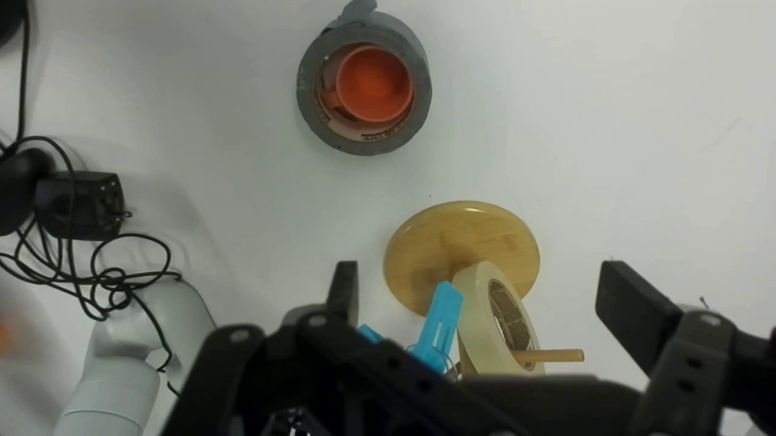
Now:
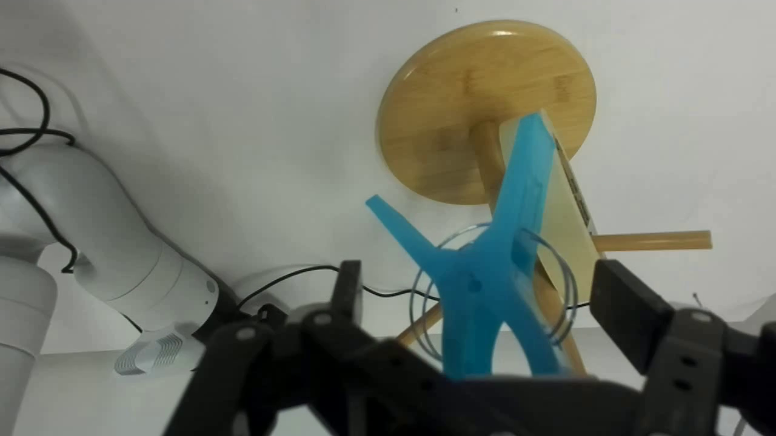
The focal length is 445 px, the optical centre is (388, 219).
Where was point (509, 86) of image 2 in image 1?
[472, 241]
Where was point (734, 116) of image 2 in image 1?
[653, 258]
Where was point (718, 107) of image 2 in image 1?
[637, 251]
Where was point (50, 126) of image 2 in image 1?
[168, 269]
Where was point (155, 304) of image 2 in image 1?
hidden
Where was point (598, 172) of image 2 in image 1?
[558, 298]
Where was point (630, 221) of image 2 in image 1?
[598, 338]
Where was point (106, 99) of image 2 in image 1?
[206, 250]
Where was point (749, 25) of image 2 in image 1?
[637, 200]
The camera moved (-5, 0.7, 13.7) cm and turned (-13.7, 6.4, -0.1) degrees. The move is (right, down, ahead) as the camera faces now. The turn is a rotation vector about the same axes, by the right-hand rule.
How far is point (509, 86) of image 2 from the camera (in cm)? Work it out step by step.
Match in image 1: (472, 241)
Lens distortion: small
Without the rotation = (472, 241) rotated by (13.7, -6.4, 0.1) degrees = (422, 134)
Parallax in x = 422 - 509 = -87 px
Pixels from centre = 422 - 388 = 34 px
Depth = (focal length * move right - pixels from centre * move ahead) / parallax = (445 * (-5) - 34 * 13.7) / (-87) = (-2225 - 465.8) / (-87) = -2690.8 / (-87) = 30.9 cm
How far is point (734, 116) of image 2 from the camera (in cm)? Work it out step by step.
Match in image 1: (653, 258)
Lens distortion: small
Without the rotation = (653, 258) rotated by (13.7, -6.4, 0.1) degrees = (591, 152)
Parallax in x = 591 - 734 = -143 px
Pixels from centre = 591 - 388 = 203 px
Depth = (focal length * move right - pixels from centre * move ahead) / parallax = (445 * (-5) - 203 * 13.7) / (-143) = (-2225 - 2781.1) / (-143) = -5006.1 / (-143) = 35.0 cm
